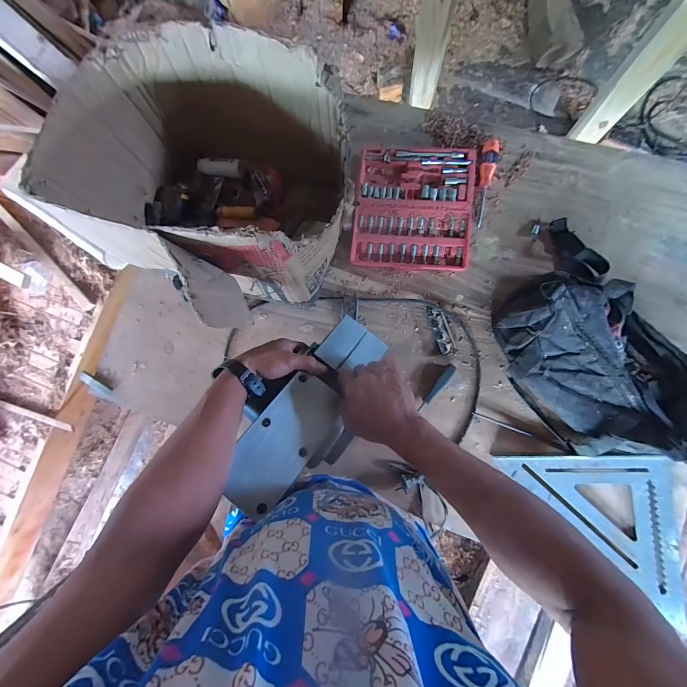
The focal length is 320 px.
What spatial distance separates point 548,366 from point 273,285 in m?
0.52

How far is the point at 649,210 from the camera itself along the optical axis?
653 millimetres

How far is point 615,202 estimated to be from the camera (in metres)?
0.66

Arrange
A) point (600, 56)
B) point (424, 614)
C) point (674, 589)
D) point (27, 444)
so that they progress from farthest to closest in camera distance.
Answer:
point (600, 56) > point (27, 444) > point (674, 589) > point (424, 614)

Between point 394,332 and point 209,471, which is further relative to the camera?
point 394,332

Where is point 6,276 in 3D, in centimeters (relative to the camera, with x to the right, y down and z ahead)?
(-121.0, -24.1, 110.0)

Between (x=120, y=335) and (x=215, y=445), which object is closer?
(x=215, y=445)

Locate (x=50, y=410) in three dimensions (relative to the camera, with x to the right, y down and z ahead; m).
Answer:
(-1.000, 0.227, 1.039)

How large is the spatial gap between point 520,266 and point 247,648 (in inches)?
27.97

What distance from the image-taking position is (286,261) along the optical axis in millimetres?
492

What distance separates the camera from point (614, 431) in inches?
21.86

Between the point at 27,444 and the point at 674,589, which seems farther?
the point at 27,444

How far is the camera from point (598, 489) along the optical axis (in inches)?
23.40

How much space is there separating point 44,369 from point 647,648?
150.5cm

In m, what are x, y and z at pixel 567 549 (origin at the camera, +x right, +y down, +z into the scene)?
(0.214, 0.197, 0.306)

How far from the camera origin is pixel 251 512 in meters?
0.40

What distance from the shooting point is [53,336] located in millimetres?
1070

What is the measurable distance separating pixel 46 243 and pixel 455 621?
4.918 feet

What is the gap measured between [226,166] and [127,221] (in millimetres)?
235

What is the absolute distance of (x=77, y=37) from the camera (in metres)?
1.58

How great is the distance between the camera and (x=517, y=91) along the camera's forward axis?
4.974 ft

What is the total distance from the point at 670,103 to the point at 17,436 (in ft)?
9.45

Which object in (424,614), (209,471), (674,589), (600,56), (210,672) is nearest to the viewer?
(210,672)
